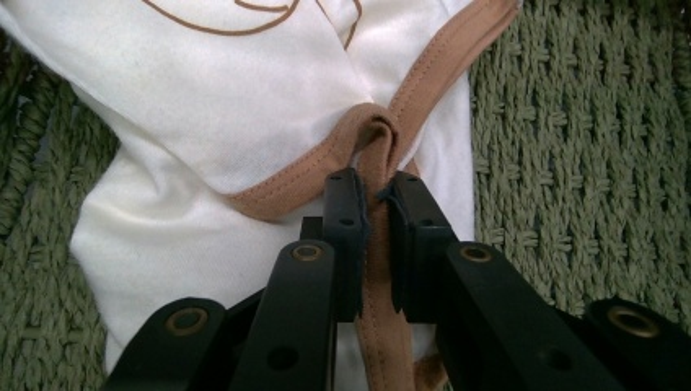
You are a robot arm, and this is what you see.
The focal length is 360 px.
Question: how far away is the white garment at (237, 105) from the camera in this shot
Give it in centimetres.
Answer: 9.6 cm

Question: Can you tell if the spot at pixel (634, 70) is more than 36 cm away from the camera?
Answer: no

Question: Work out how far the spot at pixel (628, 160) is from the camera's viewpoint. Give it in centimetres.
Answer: 14.4 cm

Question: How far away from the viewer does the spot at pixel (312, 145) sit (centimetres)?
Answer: 9.9 cm

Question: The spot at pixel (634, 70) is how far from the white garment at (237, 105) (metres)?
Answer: 0.167 m

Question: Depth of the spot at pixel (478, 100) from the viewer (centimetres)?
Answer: 14.0 cm

